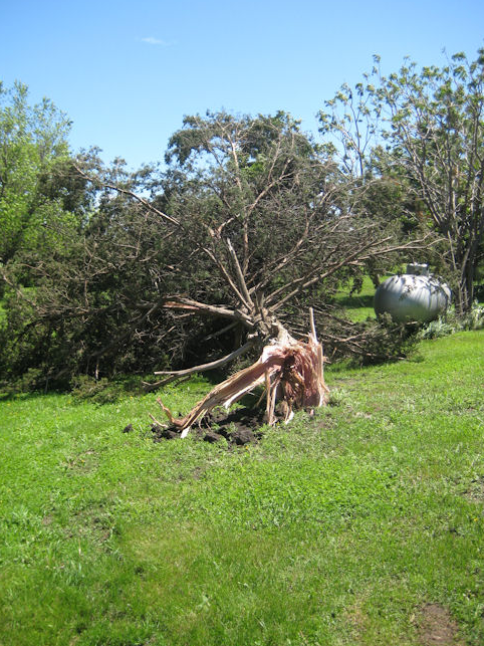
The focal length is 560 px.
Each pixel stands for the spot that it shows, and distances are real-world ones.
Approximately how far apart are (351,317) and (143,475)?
7214mm

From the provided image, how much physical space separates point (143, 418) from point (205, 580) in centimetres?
368

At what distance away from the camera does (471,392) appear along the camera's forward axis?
6.79 meters

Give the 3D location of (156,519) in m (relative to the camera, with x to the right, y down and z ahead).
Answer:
(-0.65, 1.49, 4.29)

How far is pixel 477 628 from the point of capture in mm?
2948

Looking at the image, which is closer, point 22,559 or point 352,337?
point 22,559

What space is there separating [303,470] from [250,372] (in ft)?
5.96

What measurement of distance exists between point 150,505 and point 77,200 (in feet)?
21.5

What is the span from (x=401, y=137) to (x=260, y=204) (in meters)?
6.07

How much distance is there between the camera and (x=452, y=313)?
12203 mm

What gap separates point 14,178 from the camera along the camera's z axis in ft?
54.7

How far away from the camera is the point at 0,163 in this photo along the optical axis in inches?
664

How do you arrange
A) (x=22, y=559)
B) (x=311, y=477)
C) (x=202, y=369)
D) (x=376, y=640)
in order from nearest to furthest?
(x=376, y=640) < (x=22, y=559) < (x=311, y=477) < (x=202, y=369)

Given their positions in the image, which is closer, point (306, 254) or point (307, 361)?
point (307, 361)

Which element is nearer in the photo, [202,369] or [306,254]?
[202,369]

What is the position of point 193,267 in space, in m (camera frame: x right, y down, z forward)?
(-0.81, -0.92, 9.37)

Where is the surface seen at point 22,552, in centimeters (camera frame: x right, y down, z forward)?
(-156, 163, 402)

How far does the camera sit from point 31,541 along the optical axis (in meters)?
4.15

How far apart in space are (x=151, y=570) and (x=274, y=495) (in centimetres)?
117

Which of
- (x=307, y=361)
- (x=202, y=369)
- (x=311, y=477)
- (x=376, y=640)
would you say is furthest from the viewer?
(x=202, y=369)

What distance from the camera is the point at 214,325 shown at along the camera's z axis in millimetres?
10334

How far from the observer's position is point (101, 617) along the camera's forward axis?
3.33m

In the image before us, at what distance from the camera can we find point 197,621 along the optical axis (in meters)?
3.19
